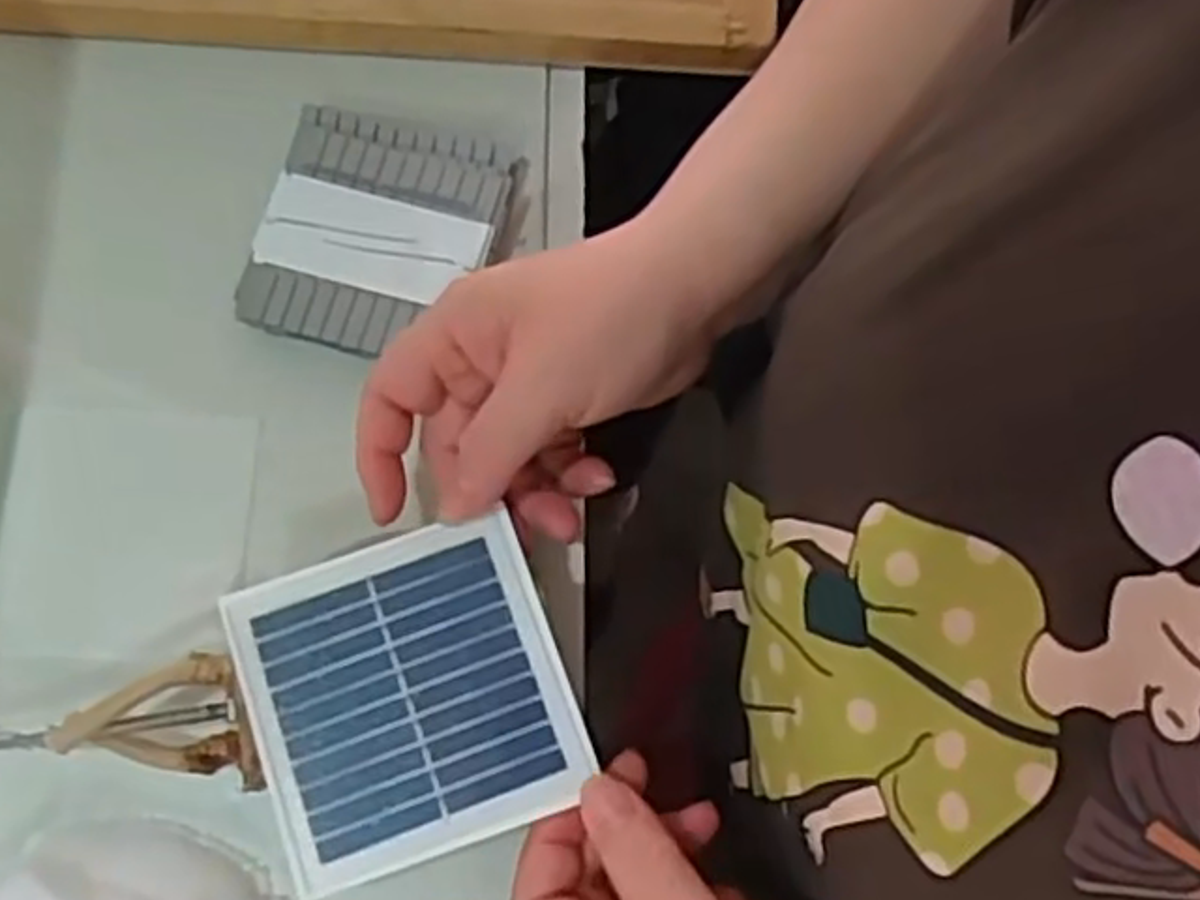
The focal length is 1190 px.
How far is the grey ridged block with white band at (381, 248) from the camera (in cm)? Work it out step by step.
Endpoints: (272, 189), (510, 252)
True span ≈ 9.2 cm
Apparent span = √((510 − 272)² + (252 − 189)²) = 246 px
Distance = focal length × true span / apparent span = 1190 × 9.2 / 246 = 44.5 cm
